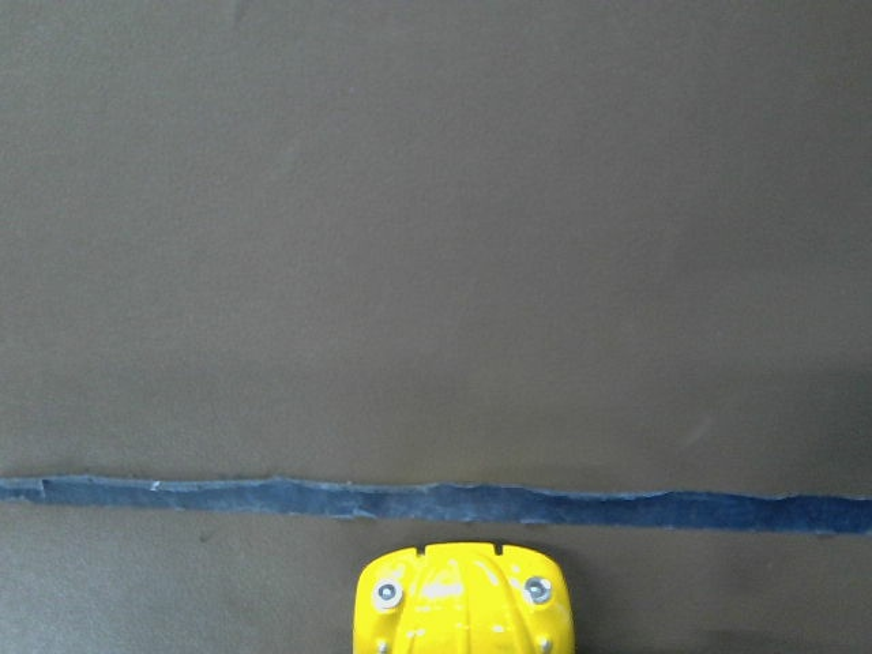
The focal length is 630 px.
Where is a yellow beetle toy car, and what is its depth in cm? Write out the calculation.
Position in the image: (443, 598)
Opposite edges: (356, 598), (568, 598)
Span in pixels = 568 - 356 = 212 px
True span: about 4.6 cm
Depth = focal length * true span / span in pixels = 630 * 4.6 / 212 = 13.7 cm
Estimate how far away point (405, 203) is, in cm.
13.5
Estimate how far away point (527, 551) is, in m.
0.14
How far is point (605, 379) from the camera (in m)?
0.14
